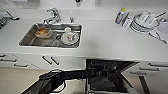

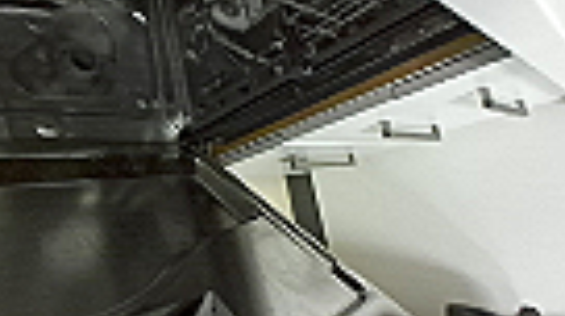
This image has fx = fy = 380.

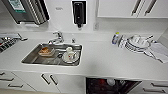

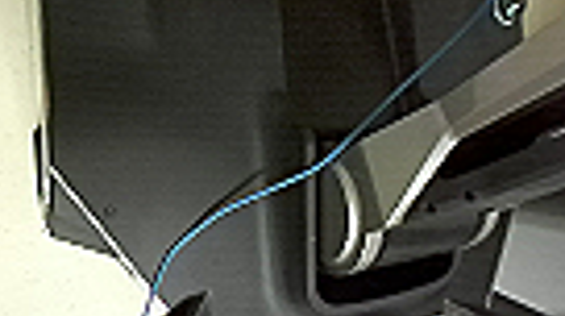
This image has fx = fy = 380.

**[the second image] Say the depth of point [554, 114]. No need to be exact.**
Measured from the camera, point [554, 114] is 0.86 m away.

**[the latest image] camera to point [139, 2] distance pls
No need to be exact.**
Seen from the camera, point [139, 2] lies at a depth of 0.34 m.

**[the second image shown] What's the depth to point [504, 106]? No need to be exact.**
The camera sees point [504, 106] at a depth of 0.70 m.

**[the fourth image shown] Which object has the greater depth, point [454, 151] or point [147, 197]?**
Comparing point [454, 151] with point [147, 197], the object at greater depth is point [147, 197].

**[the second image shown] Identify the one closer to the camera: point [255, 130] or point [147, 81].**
Comparing how far point [255, 130] and point [147, 81] are from the camera, the nearer is point [255, 130].

